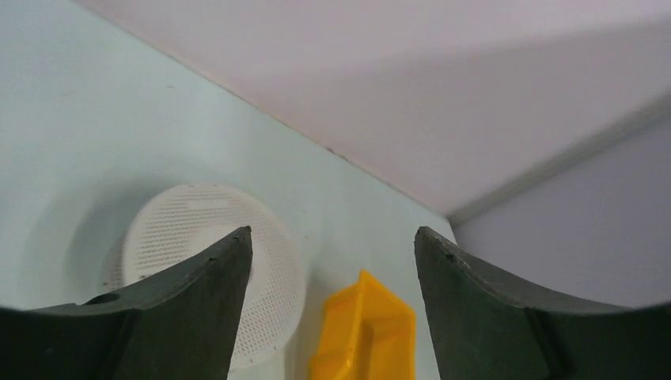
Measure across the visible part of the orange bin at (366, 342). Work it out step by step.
Physical span ~ 13.7 cm
Edges: (323, 324), (415, 324)
Apparent span = 415 - 323 = 92 px
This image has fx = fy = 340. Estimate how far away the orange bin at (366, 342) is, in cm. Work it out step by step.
Distance from the camera = focal length * physical span / apparent span = 340 * 13.7 / 92 = 50.6 cm
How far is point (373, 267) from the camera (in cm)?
64.1
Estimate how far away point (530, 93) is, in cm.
73.0
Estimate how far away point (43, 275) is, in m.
0.290
